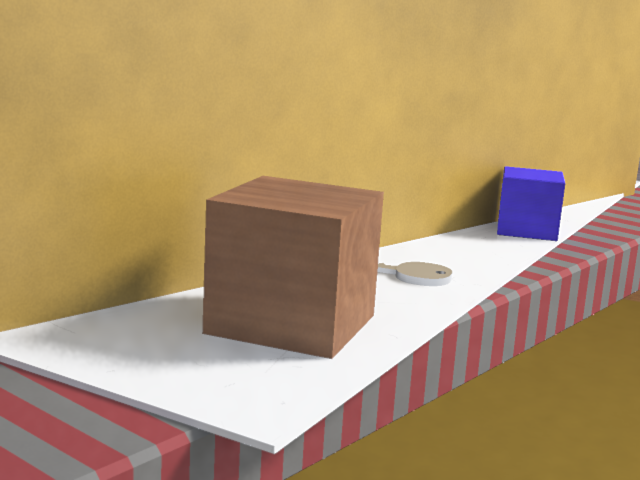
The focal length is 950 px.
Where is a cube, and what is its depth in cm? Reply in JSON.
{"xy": [291, 264], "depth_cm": 27.0}
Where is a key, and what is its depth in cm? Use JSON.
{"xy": [419, 273], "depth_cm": 34.9}
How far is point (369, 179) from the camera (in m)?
0.376
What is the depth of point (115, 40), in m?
0.282
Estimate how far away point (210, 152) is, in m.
0.317
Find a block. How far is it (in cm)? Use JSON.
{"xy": [531, 203], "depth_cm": 41.5}
